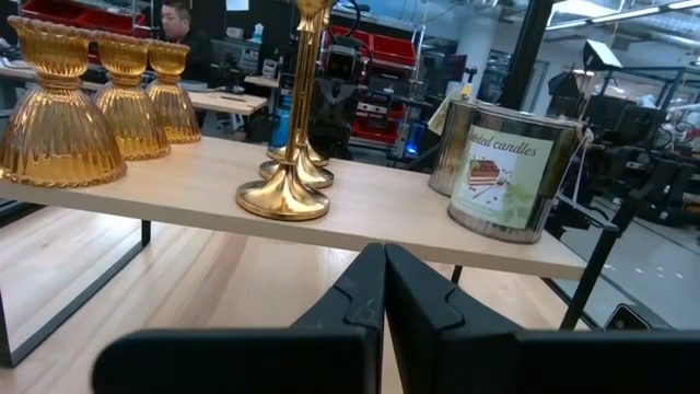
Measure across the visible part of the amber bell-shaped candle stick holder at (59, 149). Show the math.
True size ≈ 9.5 cm
Edge pixels: (63, 25), (63, 186)
Size in the image = 186 - 25 = 161 px
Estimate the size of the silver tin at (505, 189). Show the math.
True size ≈ 9.1 cm
Edge pixels: (491, 236), (529, 114)
Size in the image = sqrt((529 - 491)^2 + (236 - 114)^2) = 128 px
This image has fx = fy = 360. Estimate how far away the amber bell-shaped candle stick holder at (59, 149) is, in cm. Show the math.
Distance = focal length * true size / size in the image = 360 * 9.5 / 161 = 21.2 cm
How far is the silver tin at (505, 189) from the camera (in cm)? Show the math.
Distance = focal length * true size / size in the image = 360 * 9.1 / 128 = 25.6 cm
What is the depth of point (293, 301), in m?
0.384
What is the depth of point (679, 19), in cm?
312.7
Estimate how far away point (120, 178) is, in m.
0.243
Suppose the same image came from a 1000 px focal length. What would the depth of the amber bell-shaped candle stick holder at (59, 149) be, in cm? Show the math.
Distance = focal length * true size / size in the image = 1000 * 9.5 / 161 = 59.0 cm
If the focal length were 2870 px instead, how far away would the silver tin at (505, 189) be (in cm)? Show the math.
Distance = focal length * true size / size in the image = 2870 * 9.1 / 128 = 204.0 cm
